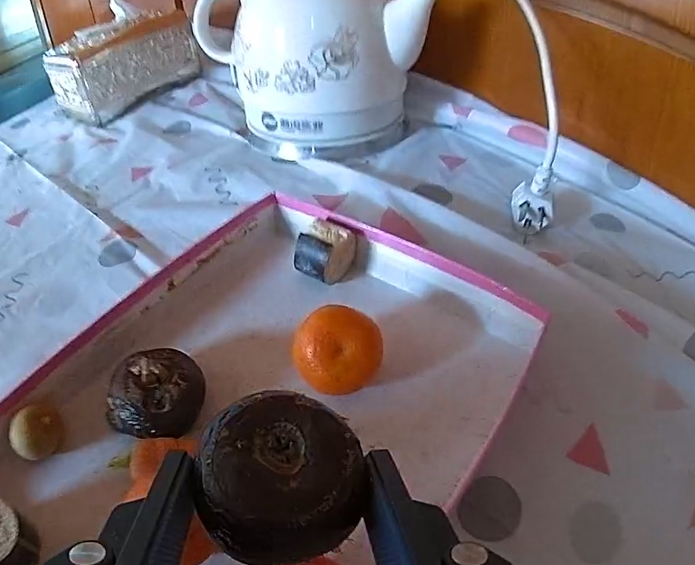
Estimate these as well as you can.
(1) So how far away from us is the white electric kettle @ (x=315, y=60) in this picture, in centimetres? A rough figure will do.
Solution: 34cm
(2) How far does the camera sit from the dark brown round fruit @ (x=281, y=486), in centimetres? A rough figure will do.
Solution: 10cm
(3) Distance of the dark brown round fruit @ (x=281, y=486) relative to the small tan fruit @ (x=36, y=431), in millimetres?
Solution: 154mm
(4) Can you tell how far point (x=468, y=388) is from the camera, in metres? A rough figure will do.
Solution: 0.23m
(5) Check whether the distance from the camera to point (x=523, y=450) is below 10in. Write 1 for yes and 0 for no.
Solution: 1
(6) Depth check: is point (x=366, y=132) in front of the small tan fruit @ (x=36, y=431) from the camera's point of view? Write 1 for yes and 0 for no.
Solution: 0
